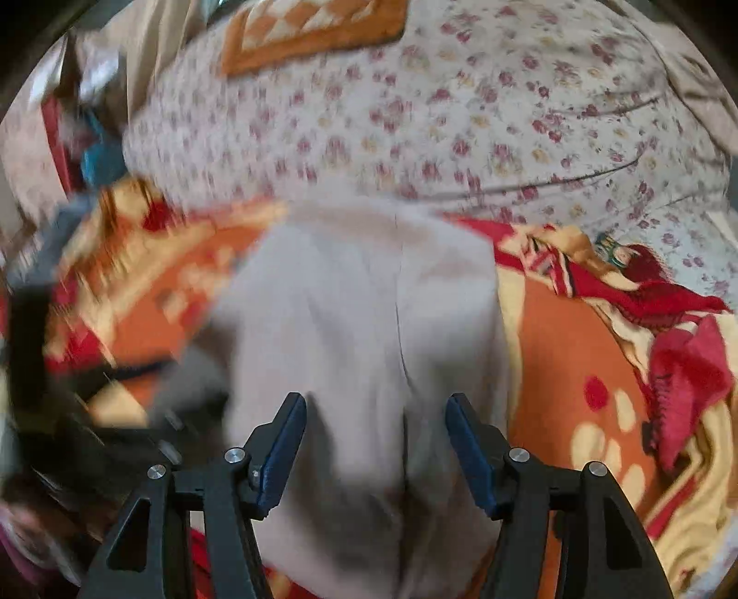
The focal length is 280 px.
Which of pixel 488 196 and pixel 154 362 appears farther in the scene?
pixel 488 196

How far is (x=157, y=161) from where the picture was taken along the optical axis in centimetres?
51.6

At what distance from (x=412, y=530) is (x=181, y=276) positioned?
1.393 ft

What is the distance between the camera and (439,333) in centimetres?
14.3

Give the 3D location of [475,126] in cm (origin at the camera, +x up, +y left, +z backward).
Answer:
(29.9, -15.6, -32.7)

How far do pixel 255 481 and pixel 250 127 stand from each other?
1.992 ft

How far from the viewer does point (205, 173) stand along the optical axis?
0.486m

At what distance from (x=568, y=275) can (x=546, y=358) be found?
0.133 m

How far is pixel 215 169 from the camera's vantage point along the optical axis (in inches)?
18.72

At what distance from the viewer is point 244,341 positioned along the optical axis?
170 mm

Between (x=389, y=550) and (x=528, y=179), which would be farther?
(x=528, y=179)

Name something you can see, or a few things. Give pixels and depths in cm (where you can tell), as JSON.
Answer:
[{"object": "garment", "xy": [369, 300], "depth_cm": 16.6}, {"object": "orange-and-cream patterned pillow", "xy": [313, 27]}]

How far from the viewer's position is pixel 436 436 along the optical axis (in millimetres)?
118

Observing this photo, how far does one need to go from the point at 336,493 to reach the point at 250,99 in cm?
65.5

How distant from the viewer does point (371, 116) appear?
36.5 cm

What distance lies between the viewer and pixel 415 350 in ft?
0.455

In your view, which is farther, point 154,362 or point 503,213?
point 503,213

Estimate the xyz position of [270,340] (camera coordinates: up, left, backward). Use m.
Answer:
(-0.008, 0.061, -0.165)
